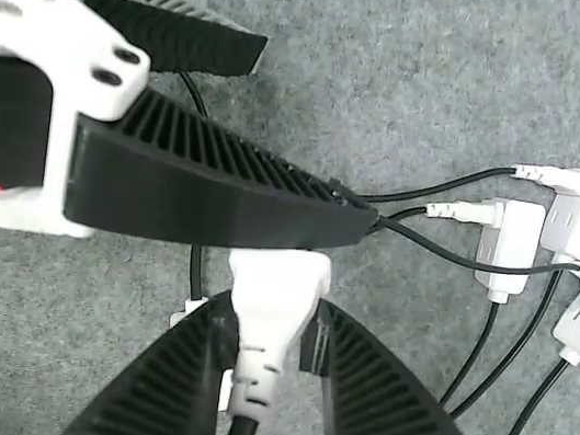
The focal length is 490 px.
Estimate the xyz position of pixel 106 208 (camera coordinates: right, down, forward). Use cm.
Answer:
(-3.5, -0.2, 9.5)

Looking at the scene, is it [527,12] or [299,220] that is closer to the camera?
[299,220]

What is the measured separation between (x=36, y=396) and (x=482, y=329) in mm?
247

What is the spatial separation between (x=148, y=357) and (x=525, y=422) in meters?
0.29

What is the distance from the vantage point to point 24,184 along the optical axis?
10.1 cm

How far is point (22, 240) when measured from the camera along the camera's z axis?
236 millimetres

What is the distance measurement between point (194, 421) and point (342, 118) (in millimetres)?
195

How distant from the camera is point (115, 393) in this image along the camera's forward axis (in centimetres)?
8.9

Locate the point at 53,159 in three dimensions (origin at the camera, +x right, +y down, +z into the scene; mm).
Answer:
(-44, -11, 93)

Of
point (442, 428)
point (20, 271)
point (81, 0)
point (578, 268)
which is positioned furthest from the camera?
point (578, 268)

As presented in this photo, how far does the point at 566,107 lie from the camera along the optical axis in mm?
283

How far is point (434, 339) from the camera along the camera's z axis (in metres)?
0.29

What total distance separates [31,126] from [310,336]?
0.07 meters

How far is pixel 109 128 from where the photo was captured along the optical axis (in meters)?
0.09

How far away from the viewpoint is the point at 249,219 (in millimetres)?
102

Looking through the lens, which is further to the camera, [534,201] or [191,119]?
[534,201]

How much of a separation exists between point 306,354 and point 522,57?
0.23 m

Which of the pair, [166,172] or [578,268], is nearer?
[166,172]

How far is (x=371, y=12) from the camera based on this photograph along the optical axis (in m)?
0.25

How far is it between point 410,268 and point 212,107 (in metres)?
0.14

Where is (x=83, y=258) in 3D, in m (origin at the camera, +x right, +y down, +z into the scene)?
(-0.099, 0.020, 0.242)

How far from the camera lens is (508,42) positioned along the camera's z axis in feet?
0.88

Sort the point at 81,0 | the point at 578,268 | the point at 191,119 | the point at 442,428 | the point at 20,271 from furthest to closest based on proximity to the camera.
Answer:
the point at 578,268 → the point at 20,271 → the point at 81,0 → the point at 191,119 → the point at 442,428
